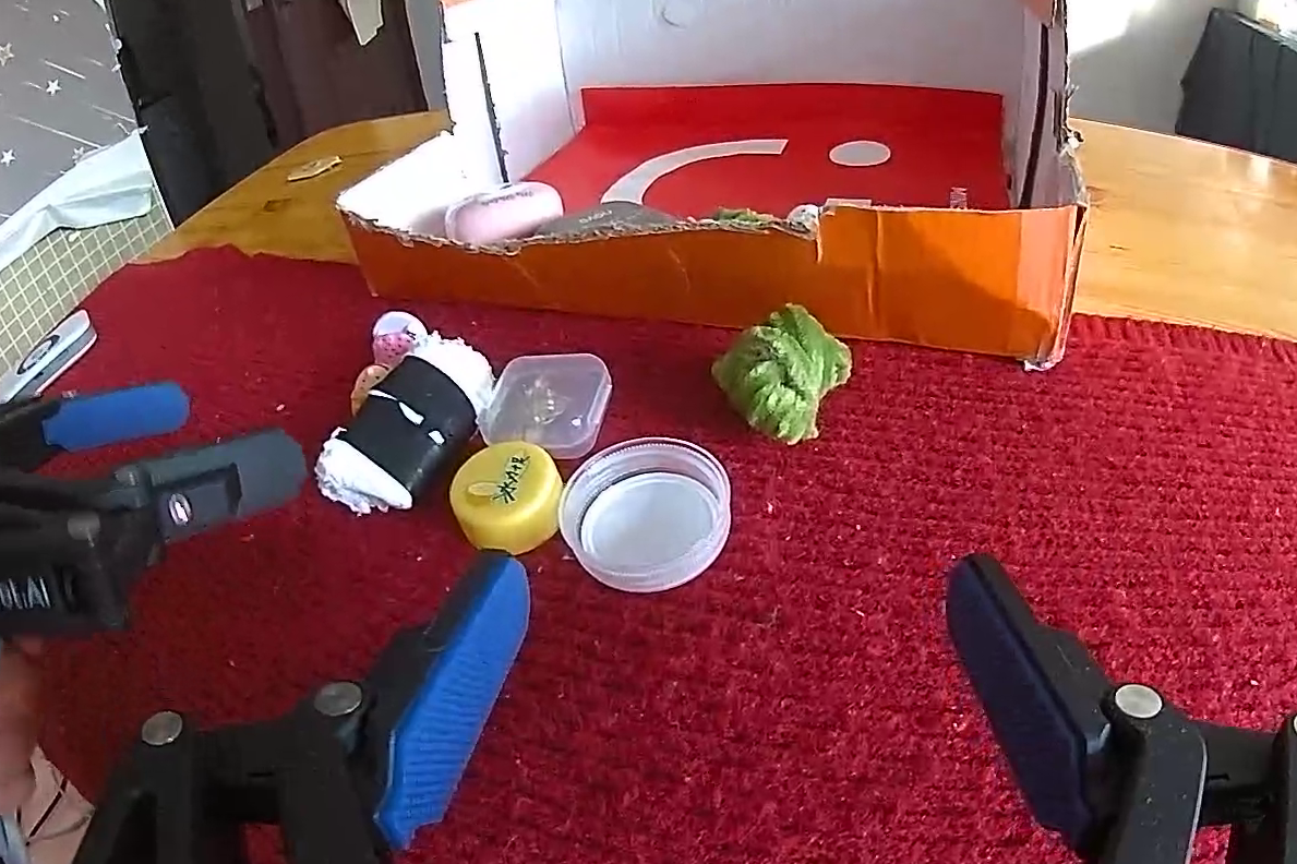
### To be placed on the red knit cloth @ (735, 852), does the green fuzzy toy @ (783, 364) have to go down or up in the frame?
down

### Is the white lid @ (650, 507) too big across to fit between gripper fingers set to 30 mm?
Yep

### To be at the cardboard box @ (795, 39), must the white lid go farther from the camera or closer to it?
farther

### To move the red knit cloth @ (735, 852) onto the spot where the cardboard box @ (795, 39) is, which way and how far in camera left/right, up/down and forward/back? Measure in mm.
right 35, then up 278, then forward 243

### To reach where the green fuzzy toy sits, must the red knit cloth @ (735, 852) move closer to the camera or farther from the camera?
farther

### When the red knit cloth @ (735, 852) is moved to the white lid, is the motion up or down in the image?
up

